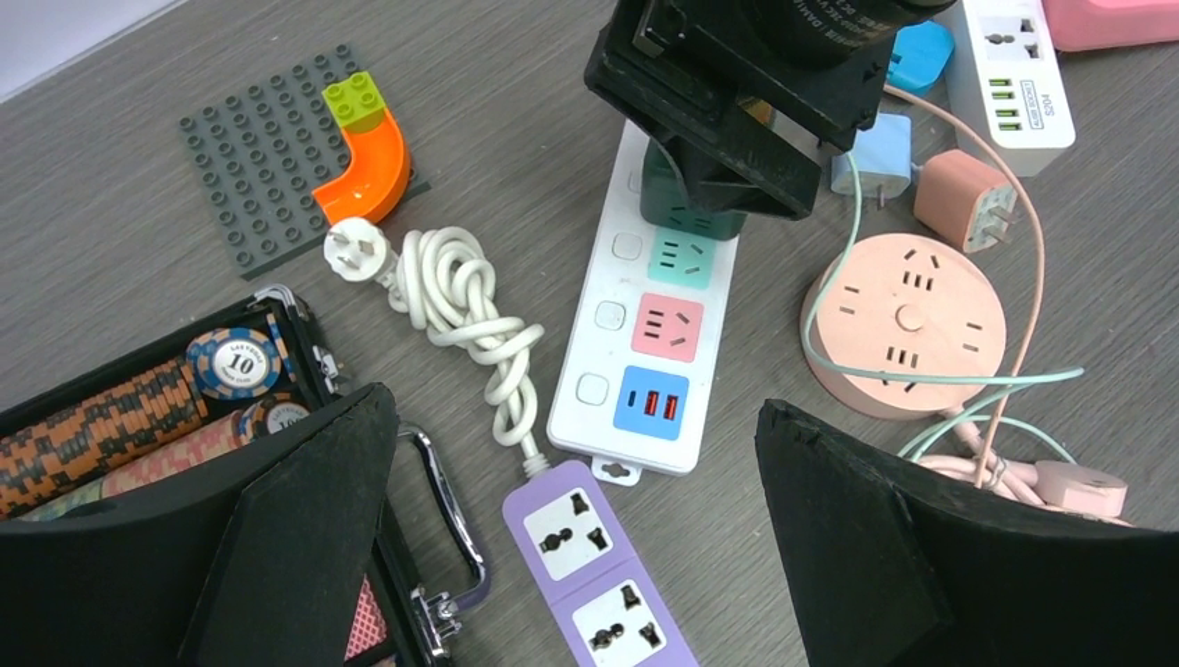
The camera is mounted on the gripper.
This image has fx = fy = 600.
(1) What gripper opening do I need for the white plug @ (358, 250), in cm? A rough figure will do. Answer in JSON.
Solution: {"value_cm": 3}
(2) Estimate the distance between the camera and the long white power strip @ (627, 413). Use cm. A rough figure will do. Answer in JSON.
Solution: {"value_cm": 31}
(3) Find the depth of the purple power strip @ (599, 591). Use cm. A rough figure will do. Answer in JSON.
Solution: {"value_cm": 28}
